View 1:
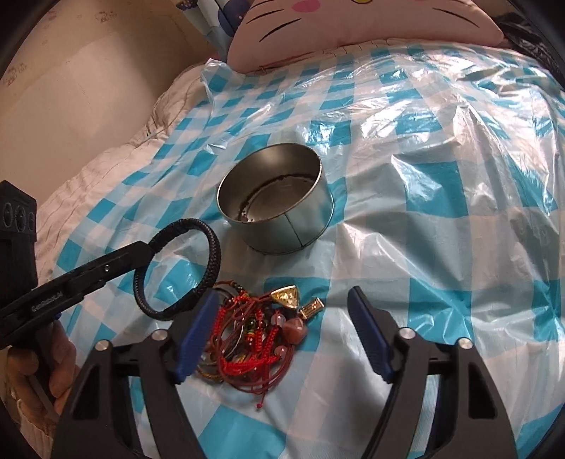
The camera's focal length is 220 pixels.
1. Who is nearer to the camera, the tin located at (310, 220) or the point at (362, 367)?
the point at (362, 367)
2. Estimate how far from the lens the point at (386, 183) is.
approximately 6.6 inches
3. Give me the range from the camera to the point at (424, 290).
approximately 4.5 inches
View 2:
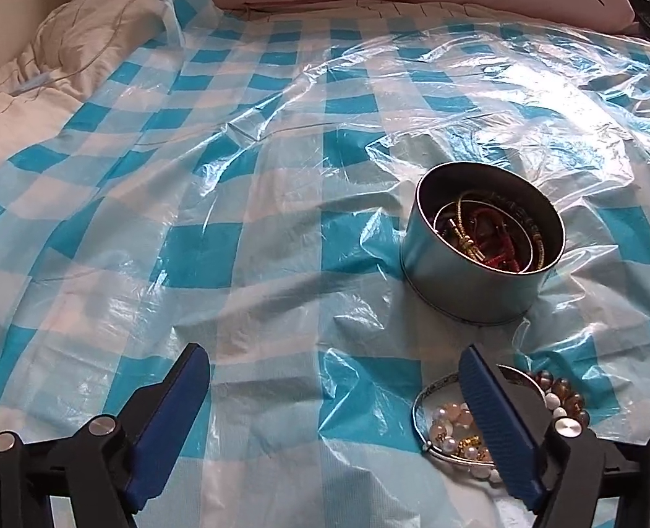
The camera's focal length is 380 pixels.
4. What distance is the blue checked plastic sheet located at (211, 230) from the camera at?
approximately 10.2 inches
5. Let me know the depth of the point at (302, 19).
approximately 26.1 inches
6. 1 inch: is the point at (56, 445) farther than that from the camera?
yes
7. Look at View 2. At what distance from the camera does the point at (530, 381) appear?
approximately 7.0 inches
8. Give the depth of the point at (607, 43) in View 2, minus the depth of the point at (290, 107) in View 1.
7.6 inches
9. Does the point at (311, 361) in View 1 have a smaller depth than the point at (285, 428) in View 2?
yes
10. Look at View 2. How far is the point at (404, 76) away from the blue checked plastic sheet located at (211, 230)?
approximately 13.6 inches
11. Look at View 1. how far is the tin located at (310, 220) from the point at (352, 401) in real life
approximately 5.1 inches
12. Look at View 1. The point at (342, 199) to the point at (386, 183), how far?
approximately 1.7 inches
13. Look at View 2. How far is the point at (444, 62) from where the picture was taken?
approximately 19.4 inches
